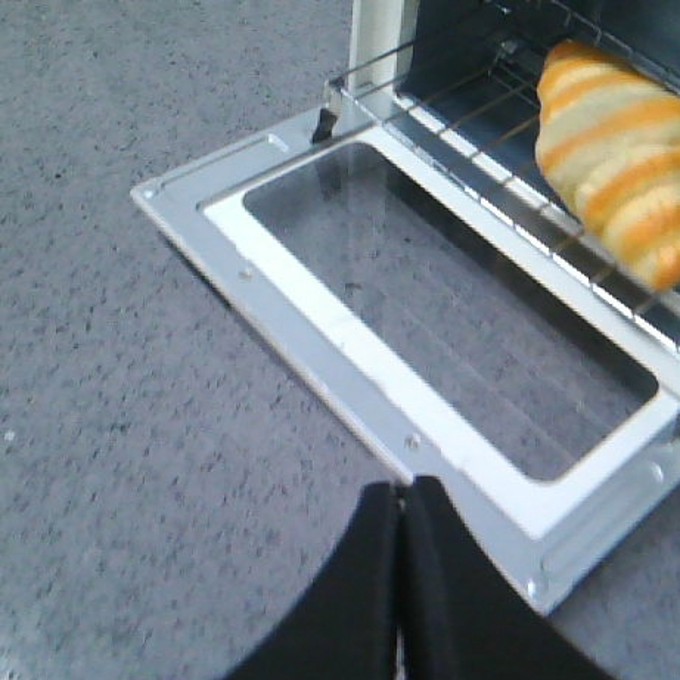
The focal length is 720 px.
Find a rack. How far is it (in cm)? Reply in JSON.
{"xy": [455, 89], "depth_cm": 45.7}
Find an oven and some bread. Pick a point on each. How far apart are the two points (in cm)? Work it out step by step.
Oven: at (387, 232), depth ≈ 41.7 cm
Bread: at (626, 148), depth ≈ 32.1 cm
Difference in the image plane ≈ 11.1 cm
Depth difference = 41.7 − 32.1 = 9.6 cm
Straight-line distance = √(difference in the image plane² + depth difference²) = √(11.1² + 9.6²) = 14.7 cm
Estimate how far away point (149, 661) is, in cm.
26.4
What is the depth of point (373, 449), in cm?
29.8
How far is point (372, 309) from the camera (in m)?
0.361
